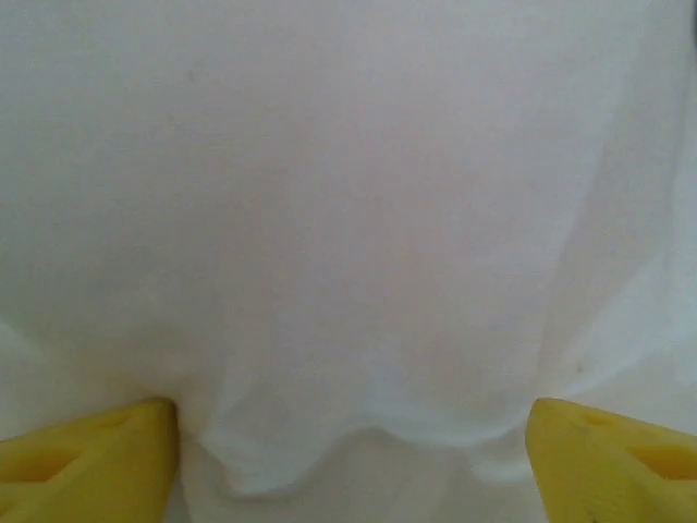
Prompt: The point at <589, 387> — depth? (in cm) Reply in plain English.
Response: The depth is 13.2 centimetres.

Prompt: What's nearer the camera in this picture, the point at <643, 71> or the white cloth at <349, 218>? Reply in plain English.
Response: The white cloth at <349, 218> is nearer the lens.

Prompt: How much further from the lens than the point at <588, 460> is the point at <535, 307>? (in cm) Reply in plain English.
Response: by 5.3 centimetres

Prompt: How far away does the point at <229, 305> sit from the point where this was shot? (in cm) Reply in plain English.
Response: I'd estimate 10.6 centimetres.

